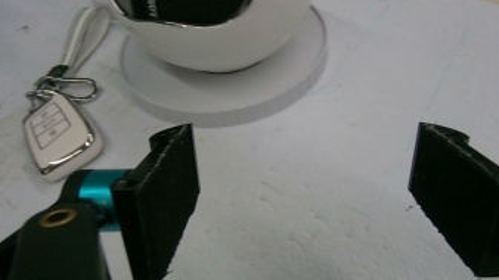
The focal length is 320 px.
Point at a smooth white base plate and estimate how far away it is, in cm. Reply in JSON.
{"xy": [208, 99], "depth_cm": 22.1}
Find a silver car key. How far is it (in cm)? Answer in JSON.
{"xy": [64, 140], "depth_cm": 20.2}
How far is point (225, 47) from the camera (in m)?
0.188
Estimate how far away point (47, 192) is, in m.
0.200
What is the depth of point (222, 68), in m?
0.211
